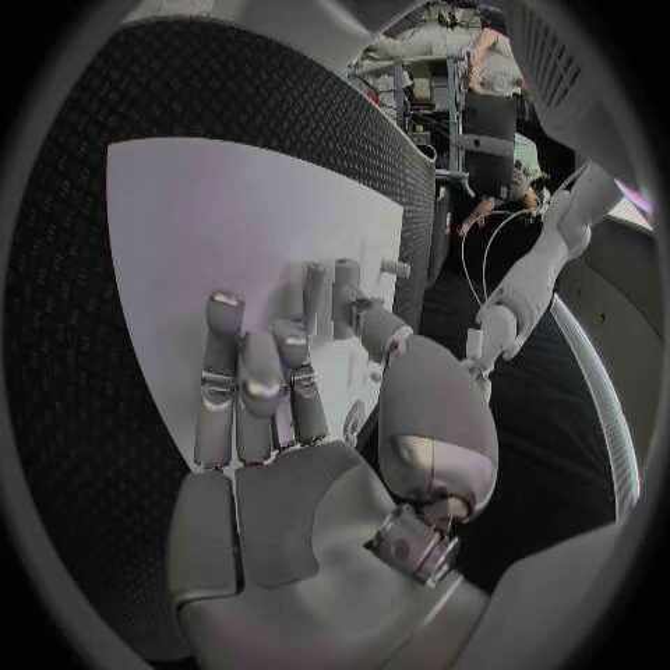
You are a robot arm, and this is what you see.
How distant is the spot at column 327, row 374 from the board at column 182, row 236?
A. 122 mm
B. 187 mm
B.
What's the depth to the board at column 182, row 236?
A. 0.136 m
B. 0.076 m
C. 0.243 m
B.
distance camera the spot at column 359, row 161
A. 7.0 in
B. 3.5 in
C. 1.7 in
A.
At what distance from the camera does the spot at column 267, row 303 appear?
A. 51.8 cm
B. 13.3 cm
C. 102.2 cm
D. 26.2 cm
B.
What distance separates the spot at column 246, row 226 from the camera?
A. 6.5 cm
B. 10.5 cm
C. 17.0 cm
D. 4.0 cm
B.
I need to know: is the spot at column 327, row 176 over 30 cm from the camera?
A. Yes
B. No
B.
